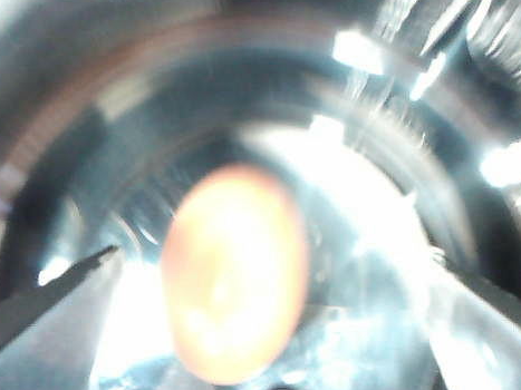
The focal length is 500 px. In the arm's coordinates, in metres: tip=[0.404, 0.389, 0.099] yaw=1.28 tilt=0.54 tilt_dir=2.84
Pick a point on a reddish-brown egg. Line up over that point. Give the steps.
Reddish-brown egg: at (237, 275)
Spot straight below the gripper: (277, 258)
Gap right in the image ≈ -0.010 m
Gap up in the image ≈ -0.005 m
Image right, in the arm's axes = (cos(yaw), sin(yaw)) = (cos(1.28), sin(1.28)) = (0.287, 0.958)
Image up, in the arm's axes = (-sin(yaw), cos(yaw)) = (-0.958, 0.287)
Move = gap right * image right + gap up * image up = -0.010 * (0.287, 0.958) + (-0.005) * (-0.958, 0.287) = (0.002, -0.011) m
Goal = tip + move = (0.404, 0.389) + (0.002, -0.011) = (0.406, 0.378) m
Distance to move = sqrt(0.002^2 + (-0.011)^2) = 0.011 m
Lined up before the move (within 0.02 m)? 0.011 < 0.02, so yes
